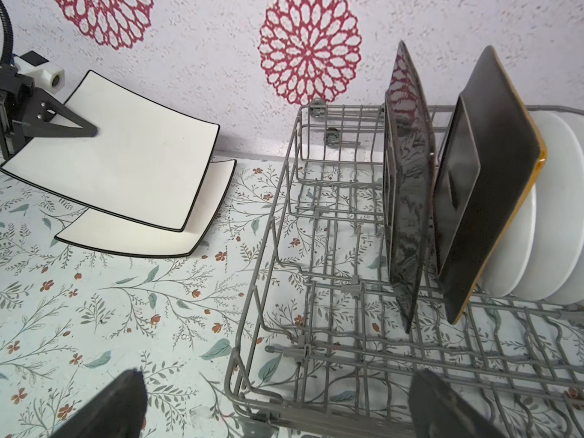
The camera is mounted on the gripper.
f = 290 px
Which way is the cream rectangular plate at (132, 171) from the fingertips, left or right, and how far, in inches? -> left 8 in
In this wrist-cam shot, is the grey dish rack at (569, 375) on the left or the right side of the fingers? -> right
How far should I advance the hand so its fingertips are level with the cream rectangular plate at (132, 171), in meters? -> 0.35 m
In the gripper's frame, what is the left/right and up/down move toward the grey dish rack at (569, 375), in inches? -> right 11 in and down 6 in
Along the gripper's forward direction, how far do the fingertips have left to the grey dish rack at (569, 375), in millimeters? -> 121 mm
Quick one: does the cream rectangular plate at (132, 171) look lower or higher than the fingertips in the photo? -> higher
